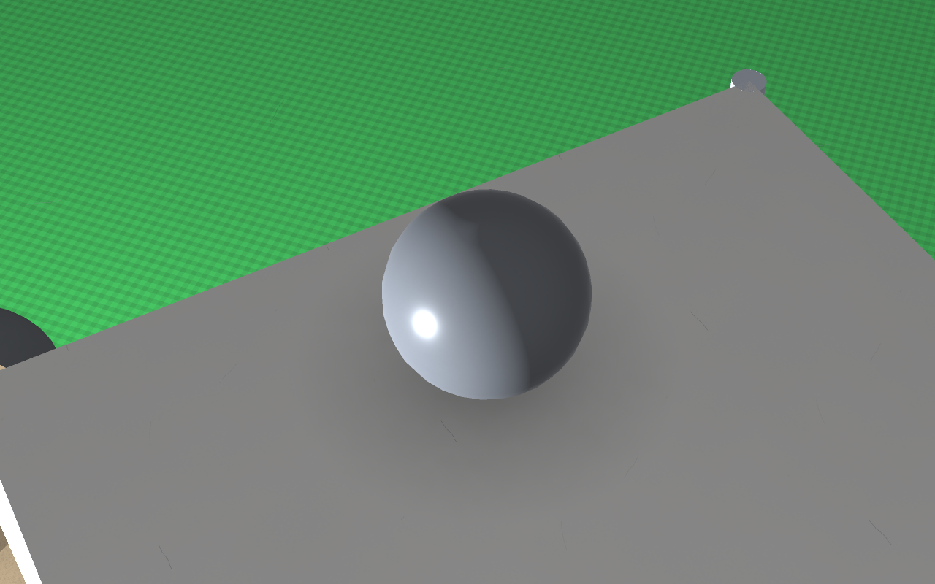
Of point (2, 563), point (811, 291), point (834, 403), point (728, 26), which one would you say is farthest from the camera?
point (728, 26)

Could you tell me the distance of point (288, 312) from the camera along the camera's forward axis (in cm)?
51.6

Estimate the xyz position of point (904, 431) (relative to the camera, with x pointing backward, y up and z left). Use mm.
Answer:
(-479, -45, -140)

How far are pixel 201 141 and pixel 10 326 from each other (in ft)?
0.881

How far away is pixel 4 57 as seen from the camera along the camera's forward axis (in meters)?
1.465

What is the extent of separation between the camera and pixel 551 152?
136.5cm

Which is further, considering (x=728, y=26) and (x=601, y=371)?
(x=728, y=26)

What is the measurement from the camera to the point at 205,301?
520mm

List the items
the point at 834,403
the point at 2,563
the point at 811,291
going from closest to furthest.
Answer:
the point at 834,403 < the point at 811,291 < the point at 2,563

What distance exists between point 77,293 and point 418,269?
2.838 ft

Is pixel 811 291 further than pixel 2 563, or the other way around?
pixel 2 563

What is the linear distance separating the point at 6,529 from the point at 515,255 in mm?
233

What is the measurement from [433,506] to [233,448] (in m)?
0.068

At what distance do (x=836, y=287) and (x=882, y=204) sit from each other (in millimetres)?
833

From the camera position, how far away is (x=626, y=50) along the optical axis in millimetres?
1462

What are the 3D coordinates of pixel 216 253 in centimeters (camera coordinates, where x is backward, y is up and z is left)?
(-128.5, 3.3, 21.6)

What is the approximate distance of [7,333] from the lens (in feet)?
3.967

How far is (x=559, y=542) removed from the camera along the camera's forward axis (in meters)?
0.453

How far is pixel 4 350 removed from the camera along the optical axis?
120.3 centimetres

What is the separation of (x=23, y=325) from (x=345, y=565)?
82.8 centimetres

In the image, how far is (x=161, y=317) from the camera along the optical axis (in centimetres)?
51.5

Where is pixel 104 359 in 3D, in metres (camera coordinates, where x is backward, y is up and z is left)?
(-0.503, -0.023, 0.122)

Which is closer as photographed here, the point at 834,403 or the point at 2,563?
the point at 834,403
